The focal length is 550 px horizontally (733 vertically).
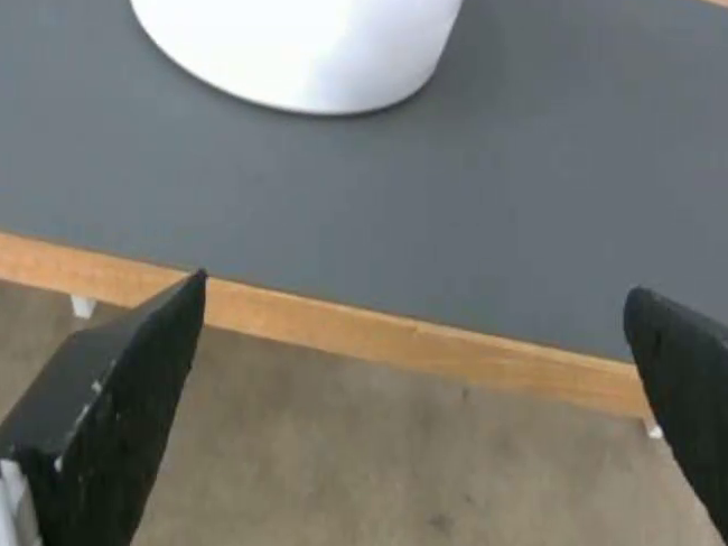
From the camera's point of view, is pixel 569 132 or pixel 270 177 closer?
pixel 270 177

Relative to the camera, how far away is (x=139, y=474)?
0.096 meters

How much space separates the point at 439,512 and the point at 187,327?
945 mm

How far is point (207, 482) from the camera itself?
0.930 meters

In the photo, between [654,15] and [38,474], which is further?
[654,15]

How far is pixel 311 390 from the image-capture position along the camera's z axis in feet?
3.532

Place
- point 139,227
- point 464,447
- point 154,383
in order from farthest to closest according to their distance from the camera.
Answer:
point 464,447
point 139,227
point 154,383

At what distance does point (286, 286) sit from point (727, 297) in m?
0.221

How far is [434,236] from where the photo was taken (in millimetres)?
257

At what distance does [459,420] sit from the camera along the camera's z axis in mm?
1113

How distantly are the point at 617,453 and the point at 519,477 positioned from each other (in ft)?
0.829

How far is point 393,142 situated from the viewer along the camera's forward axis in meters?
0.291

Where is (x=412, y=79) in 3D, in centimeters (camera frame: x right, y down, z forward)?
(2.6, -7.9, 30.3)

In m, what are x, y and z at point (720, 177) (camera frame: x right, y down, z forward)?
(0.225, -0.045, 0.344)

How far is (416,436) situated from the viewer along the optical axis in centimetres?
107.1

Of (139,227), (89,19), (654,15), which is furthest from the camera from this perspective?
(654,15)

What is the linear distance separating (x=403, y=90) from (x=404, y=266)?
94 mm

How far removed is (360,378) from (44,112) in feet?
2.986

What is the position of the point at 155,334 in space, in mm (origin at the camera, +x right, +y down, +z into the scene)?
(-40, 9, 103)

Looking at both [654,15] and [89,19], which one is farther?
[654,15]

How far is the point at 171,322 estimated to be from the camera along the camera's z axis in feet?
0.360

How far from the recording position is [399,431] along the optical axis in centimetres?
106.9

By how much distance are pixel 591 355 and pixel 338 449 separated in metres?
0.827
